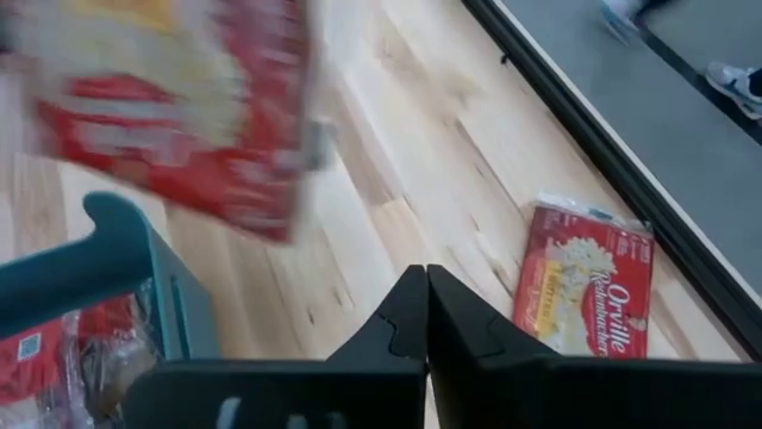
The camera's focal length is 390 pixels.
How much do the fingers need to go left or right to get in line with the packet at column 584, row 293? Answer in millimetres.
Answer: right: 152 millimetres
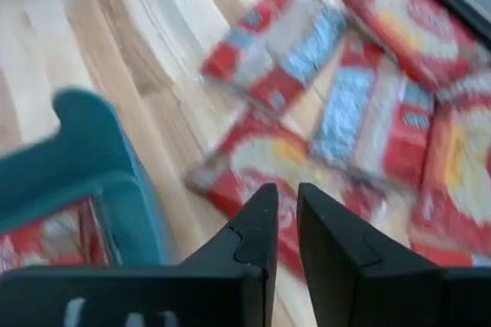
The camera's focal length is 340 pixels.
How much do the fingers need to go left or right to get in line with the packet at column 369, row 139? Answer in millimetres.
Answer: right: 94 millimetres
